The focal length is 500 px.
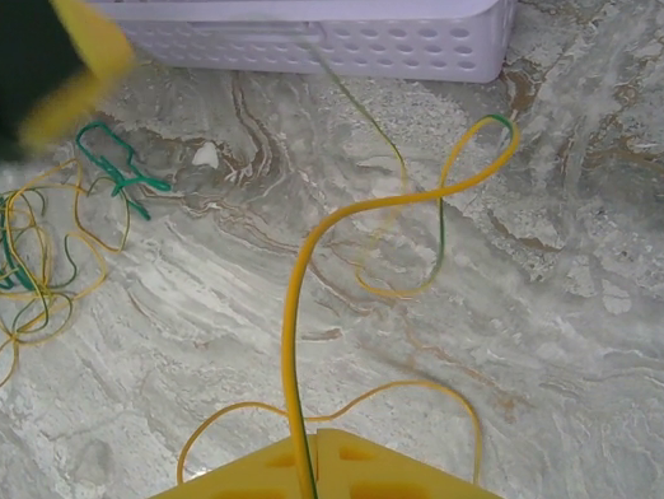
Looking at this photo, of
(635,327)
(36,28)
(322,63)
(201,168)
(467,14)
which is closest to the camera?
(36,28)

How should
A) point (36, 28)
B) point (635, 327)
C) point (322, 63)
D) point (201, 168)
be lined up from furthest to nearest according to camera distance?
point (201, 168)
point (322, 63)
point (635, 327)
point (36, 28)

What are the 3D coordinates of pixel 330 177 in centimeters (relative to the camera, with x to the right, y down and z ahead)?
(-0.1, -4.3, 30.2)

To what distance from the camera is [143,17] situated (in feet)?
0.88

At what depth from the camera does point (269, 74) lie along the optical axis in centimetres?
33.4

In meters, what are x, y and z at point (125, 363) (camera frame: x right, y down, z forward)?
(-0.139, 0.077, 0.326)

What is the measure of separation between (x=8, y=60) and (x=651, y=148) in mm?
276

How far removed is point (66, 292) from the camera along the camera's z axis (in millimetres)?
357

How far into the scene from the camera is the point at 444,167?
10.97 inches

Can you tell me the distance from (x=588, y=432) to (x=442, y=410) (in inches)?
2.60

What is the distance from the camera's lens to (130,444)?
31.1 cm

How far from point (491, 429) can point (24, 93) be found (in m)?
0.24

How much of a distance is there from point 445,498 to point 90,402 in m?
0.33

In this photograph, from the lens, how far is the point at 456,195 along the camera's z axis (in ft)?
0.90

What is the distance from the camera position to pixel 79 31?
7.17 inches

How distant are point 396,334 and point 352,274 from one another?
4.2 cm

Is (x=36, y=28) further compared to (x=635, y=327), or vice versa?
(x=635, y=327)

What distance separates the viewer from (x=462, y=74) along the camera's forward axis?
272 mm

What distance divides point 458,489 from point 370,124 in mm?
256

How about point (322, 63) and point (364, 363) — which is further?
point (322, 63)

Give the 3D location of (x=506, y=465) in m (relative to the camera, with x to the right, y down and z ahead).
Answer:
(0.084, 0.104, 0.237)

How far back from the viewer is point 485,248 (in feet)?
0.86

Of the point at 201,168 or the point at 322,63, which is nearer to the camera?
the point at 322,63
